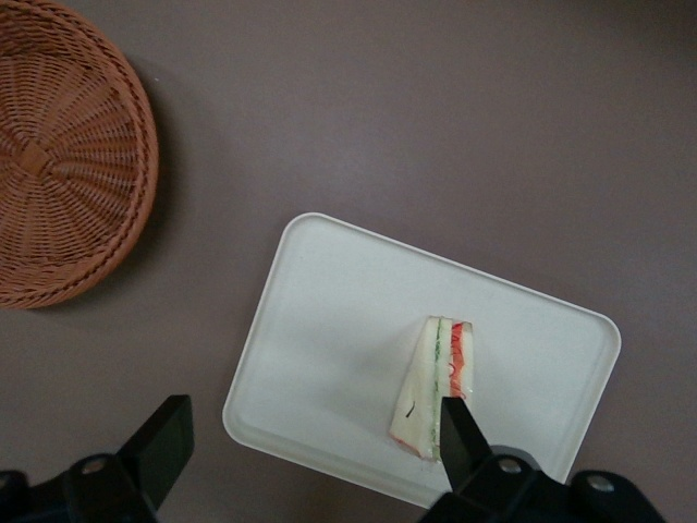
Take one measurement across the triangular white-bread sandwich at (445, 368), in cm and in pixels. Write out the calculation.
Actual size ≈ 14.1 cm
Edge pixels: (417, 455), (461, 321)
Size in the image = √((461 − 417)² + (455 − 321)²) = 141 px
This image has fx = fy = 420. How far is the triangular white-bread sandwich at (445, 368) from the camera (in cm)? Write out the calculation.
Distance from the camera = focal length × actual size / size in the image = 420 × 14.1 / 141 = 42.0 cm
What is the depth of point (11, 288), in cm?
41.8
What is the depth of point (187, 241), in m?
0.452
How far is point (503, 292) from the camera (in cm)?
45.0
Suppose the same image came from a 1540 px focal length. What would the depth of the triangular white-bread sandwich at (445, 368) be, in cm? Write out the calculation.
Distance from the camera = focal length × actual size / size in the image = 1540 × 14.1 / 141 = 154.0 cm
